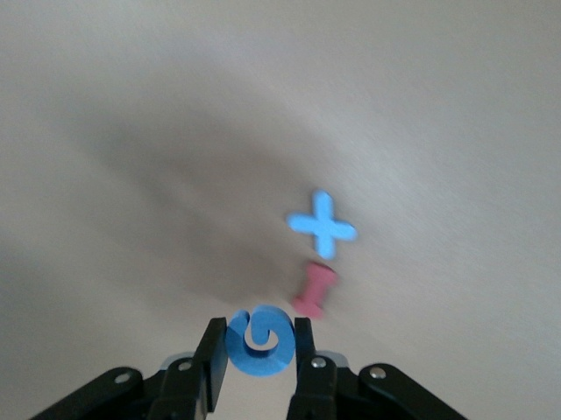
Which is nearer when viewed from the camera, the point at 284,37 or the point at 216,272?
the point at 284,37

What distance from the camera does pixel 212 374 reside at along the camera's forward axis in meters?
0.126

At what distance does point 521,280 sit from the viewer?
0.646 feet

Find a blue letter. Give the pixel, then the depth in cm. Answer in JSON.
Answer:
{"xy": [260, 341], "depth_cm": 14.8}

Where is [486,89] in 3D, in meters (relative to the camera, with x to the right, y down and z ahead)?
(0.111, -0.066, 0.182)

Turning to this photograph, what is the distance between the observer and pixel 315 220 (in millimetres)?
190

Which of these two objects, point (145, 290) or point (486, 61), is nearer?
point (486, 61)

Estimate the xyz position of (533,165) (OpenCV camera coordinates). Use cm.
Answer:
(14.0, -2.5, 18.7)

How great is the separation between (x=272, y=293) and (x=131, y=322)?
0.296ft

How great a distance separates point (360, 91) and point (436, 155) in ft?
0.182

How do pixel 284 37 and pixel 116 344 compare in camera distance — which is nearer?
pixel 284 37

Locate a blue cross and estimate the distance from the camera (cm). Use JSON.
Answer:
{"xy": [322, 224], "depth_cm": 19.0}

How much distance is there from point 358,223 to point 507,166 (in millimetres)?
88

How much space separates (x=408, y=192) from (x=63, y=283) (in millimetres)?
215

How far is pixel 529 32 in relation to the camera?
0.581ft

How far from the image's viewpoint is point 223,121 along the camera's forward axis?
0.623ft

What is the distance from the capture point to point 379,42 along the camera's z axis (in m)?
0.181

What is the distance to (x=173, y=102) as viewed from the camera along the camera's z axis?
7.46 inches

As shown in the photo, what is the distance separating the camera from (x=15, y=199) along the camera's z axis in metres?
0.201
